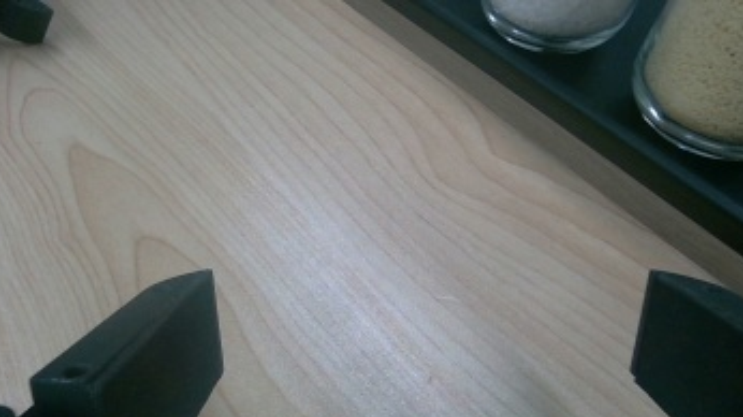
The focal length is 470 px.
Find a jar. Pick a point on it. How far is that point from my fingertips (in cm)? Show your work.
Where the fingertips would meet: pixel (422, 294), depth ~ 11.2 cm
Jar: pixel (555, 26), depth ~ 15.5 cm
Ahead = object depth - fingertip depth = 15.5 - 11.2 = 4.3 cm
Right of the fingertips ~ 4.8 cm
Down from the fingertips ~ -8.6 cm
Distance = sqrt(ahead**2 + right**2 + down**2) = sqrt(4.3**2 + 4.8**2 + (-8.6)**2) = 10.7 cm
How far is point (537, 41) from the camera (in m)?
0.160
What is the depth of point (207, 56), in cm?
18.5
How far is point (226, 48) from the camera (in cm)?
18.8
